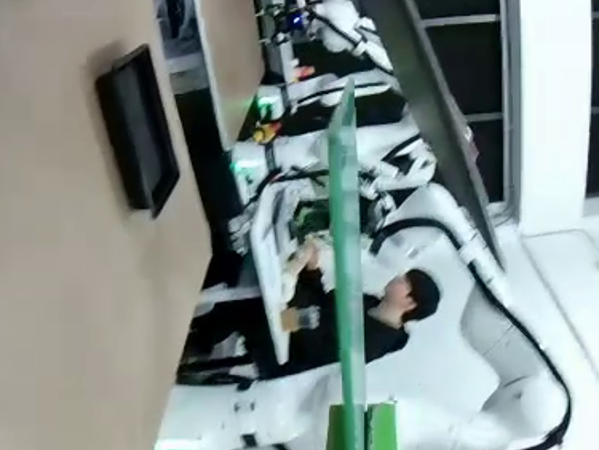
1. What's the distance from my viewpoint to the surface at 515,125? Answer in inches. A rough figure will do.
181 in.
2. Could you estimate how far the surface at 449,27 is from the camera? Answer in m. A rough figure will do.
4.42 m.
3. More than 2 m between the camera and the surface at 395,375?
Yes.
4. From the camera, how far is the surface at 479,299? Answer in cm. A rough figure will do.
101 cm.
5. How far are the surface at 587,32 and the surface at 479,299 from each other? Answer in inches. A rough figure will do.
157 in.
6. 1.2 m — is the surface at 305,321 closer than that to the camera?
No.
